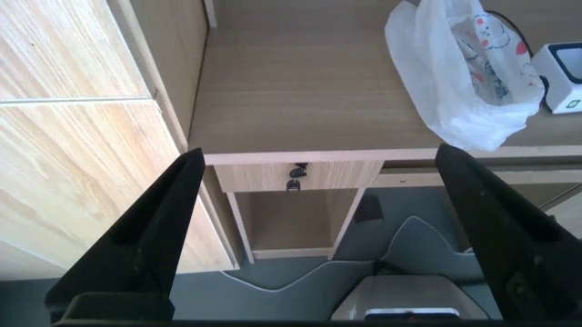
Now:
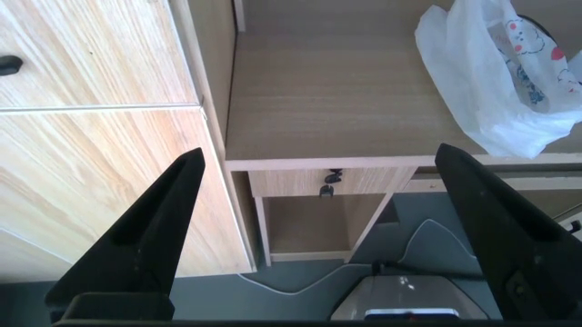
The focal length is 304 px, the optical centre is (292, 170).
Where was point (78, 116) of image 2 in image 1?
[30, 109]
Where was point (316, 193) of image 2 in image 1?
[284, 188]
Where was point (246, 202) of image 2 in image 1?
[218, 197]
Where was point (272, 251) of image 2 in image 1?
[253, 248]
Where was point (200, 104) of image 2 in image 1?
[152, 97]
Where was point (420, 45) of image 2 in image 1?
[389, 41]
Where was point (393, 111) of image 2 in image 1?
[359, 105]
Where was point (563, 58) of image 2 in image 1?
[526, 53]
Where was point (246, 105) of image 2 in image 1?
[213, 100]
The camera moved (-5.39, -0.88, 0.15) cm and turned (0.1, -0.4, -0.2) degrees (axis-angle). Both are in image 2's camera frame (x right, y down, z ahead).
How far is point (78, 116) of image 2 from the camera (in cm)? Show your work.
Match in image 1: (30, 109)
Lens distortion: small
Corrected for the turn = (30, 109) rotated by (-0.1, 0.4, 0.2) degrees = (34, 109)
Shift in x = 34 − 78 = -44 px
Pixels from centre = 34 − 292 = -258 px
Depth = (focal length × move right − pixels from centre × move ahead) / shift = (304 × (-5.39) − (-258) × 0.15) / (-44) = (-1638.56 − (-38.7)) / (-44) = -1599.86 / (-44) = 36.4 cm
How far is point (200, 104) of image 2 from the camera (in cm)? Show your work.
Match in image 1: (152, 97)
Lens distortion: small
Corrected for the turn = (152, 97) rotated by (-0.1, 0.4, 0.2) degrees = (155, 97)
Shift in x = 155 − 200 = -45 px
Pixels from centre = 155 − 292 = -137 px
Depth = (focal length × move right − pixels from centre × move ahead) / shift = (304 × (-5.39) − (-137) × 0.15) / (-45) = (-1638.56 − (-20.55)) / (-45) = -1618.01 / (-45) = 36.0 cm
